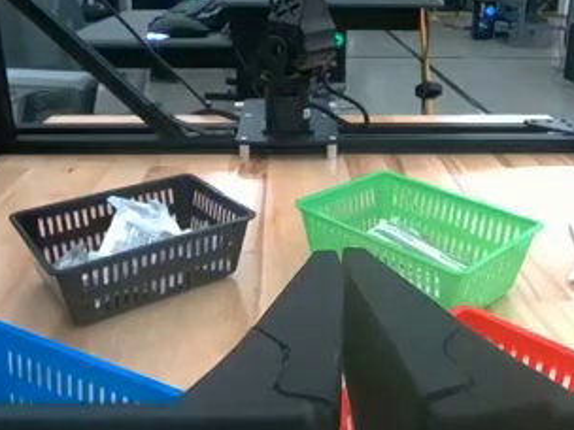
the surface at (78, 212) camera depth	49 cm.
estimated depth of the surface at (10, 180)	68 cm.
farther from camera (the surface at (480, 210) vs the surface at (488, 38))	The surface at (488, 38).
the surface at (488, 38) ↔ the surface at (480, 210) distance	449 cm.
